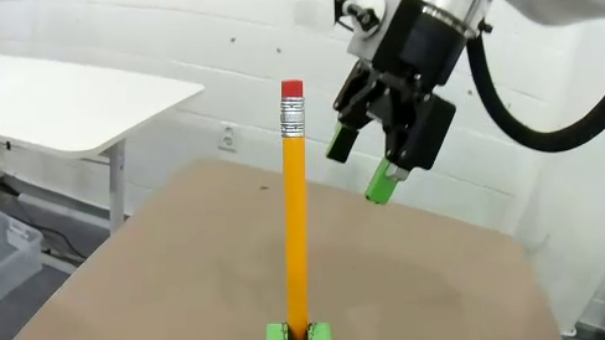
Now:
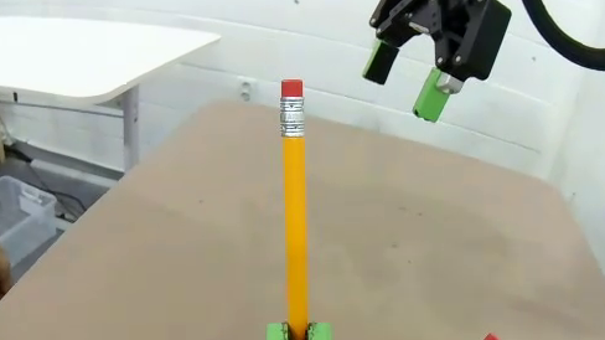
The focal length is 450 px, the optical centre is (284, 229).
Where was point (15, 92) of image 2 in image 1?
[8, 141]
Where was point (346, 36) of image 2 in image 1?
[326, 84]
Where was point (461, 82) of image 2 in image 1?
[407, 171]
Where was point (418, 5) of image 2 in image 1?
[374, 96]
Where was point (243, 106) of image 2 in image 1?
[223, 164]
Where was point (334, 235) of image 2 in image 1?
hidden
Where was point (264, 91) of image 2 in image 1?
[247, 135]
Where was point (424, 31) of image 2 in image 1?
[379, 121]
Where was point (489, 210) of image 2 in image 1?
[450, 267]
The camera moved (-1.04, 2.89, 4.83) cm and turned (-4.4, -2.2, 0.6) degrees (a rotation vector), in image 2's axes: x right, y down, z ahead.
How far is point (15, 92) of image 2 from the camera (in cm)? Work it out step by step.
Same point in image 1: (8, 141)
Lens distortion: too large to triangulate
Estimated depth ≈ 66.4 cm
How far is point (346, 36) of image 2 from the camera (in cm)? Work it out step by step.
Same point in image 1: (326, 84)
Lens distortion: too large to triangulate
Estimated depth ≈ 141.9 cm
